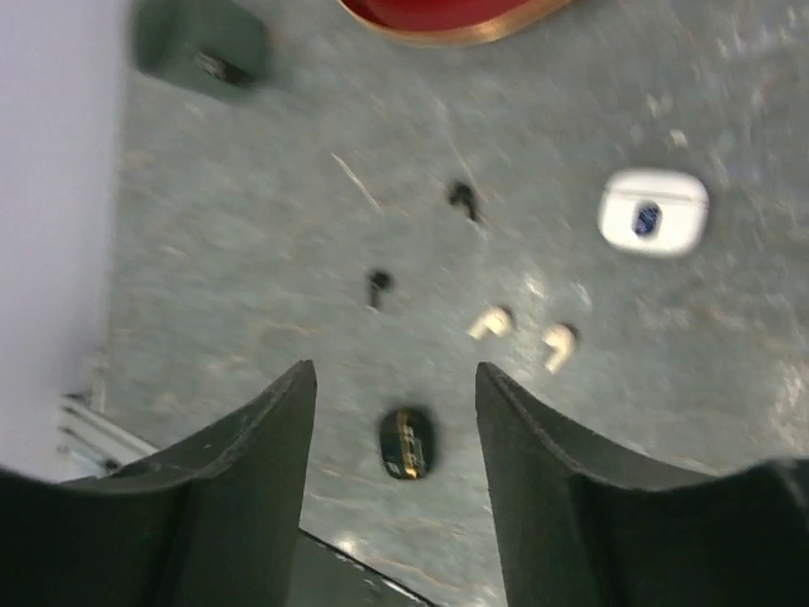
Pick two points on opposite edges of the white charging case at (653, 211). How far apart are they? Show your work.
Physical size ≈ 4.8 cm
Edge pixels: (649, 254), (657, 170)
Size in the image = √((657 − 649)² + (254 − 170)²) = 84 px
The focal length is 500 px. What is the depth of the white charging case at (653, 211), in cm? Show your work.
Depth = focal length × physical size ÷ size in the image = 500 × 4.8 ÷ 84 = 28.6 cm
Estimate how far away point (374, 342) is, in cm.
40.2
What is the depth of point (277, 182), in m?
0.457
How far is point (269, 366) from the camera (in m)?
0.465
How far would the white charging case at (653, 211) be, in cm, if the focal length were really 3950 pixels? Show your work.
Depth = focal length × physical size ÷ size in the image = 3950 × 4.8 ÷ 84 = 225.7 cm
